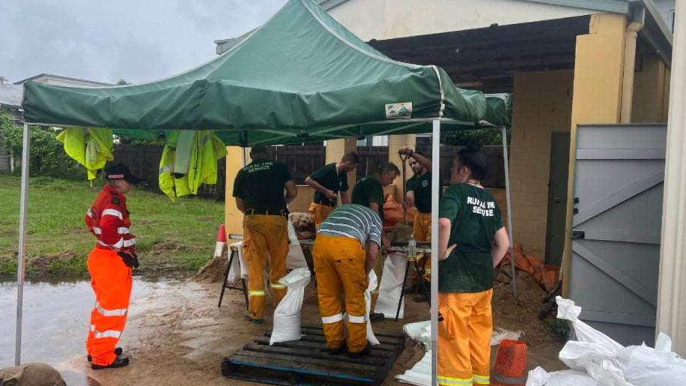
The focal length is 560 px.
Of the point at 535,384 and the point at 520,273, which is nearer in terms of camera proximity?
the point at 535,384

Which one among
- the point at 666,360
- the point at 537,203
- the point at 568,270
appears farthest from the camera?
the point at 537,203

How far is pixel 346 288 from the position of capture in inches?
177

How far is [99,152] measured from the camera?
4868 mm

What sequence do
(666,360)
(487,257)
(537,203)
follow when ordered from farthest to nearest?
(537,203) → (487,257) → (666,360)

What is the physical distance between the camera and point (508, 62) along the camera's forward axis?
28.9 ft

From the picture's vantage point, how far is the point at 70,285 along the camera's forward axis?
815cm

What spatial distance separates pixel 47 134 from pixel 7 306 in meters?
17.1

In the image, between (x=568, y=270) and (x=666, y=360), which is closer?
(x=666, y=360)

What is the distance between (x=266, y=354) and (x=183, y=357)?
92 cm

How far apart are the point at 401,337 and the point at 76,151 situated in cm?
334

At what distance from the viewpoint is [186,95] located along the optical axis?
4.22m

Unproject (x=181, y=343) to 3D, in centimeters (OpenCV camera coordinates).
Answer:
(-162, 151, 560)

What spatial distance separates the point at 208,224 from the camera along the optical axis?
45.0ft

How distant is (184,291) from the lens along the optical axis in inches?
303

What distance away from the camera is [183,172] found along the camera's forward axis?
15.5 ft

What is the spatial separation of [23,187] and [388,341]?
11.2 feet

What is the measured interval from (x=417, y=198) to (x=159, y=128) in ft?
12.3

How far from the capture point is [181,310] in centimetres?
675

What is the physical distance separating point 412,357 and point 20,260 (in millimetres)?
3499

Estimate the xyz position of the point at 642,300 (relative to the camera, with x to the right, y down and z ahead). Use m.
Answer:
(2.72, 0.98, 5.06)

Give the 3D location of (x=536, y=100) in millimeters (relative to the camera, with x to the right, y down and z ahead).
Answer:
(3028, -1441, 8722)

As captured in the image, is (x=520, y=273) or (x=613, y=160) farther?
(x=520, y=273)
